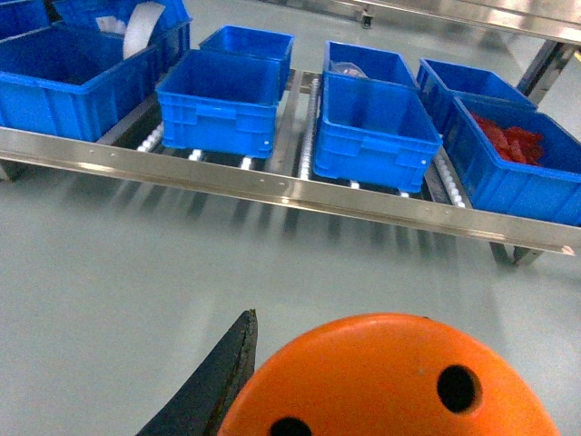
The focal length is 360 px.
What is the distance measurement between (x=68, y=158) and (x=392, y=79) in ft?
4.349

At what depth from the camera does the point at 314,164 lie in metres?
1.043

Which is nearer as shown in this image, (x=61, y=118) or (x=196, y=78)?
(x=61, y=118)

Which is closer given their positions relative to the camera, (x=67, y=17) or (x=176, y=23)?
(x=67, y=17)

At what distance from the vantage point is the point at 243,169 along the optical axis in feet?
3.179

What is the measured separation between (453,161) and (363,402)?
132.4 centimetres

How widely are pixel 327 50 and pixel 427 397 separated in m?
1.640

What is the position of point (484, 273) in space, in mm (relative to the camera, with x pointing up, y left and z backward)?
(-174, -683, -1318)

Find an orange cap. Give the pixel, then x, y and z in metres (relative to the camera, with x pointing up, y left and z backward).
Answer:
(399, 391), at (-0.031, -0.020, -0.069)

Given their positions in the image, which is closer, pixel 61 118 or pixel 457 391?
pixel 457 391

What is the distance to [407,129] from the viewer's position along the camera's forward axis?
1247mm

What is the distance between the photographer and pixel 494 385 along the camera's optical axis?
0.071 m

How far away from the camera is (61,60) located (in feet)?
4.103

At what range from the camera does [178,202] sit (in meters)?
1.349

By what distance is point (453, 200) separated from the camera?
1078 mm

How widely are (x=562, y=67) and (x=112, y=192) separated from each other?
6.066 ft

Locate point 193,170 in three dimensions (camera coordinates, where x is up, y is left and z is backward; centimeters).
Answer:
(15.1, 27.8, -97.9)

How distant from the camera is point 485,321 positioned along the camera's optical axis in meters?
1.181
